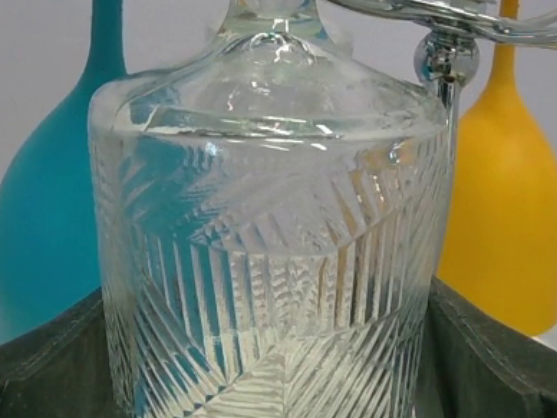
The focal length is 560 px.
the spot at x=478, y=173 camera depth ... 0.25 m.
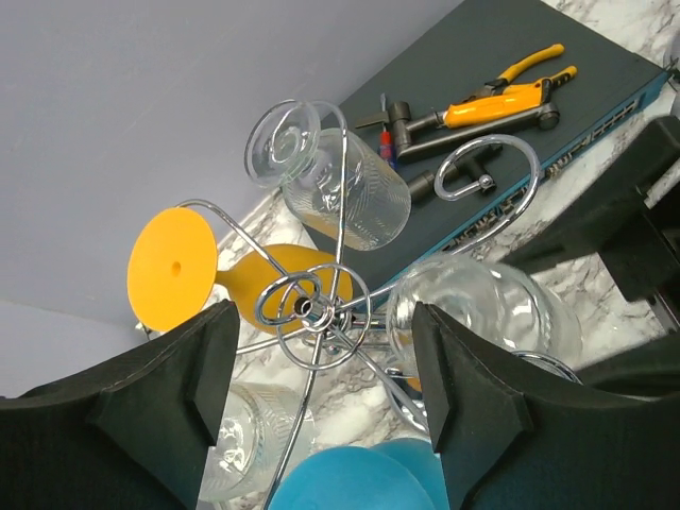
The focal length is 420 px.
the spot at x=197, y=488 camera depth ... 0.11 m.
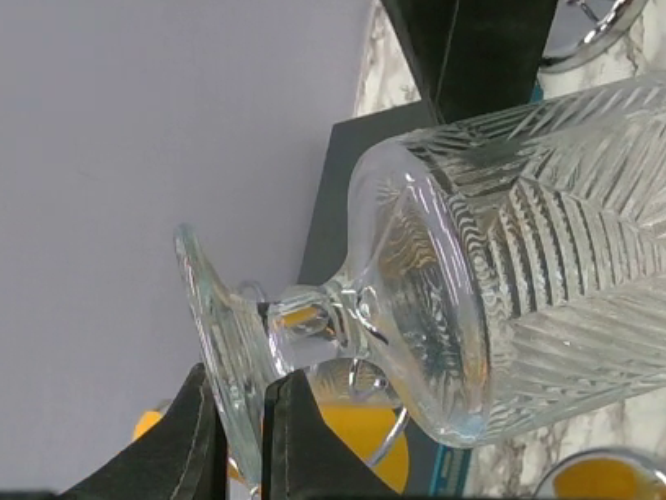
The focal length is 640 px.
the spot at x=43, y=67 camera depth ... 0.67 m.
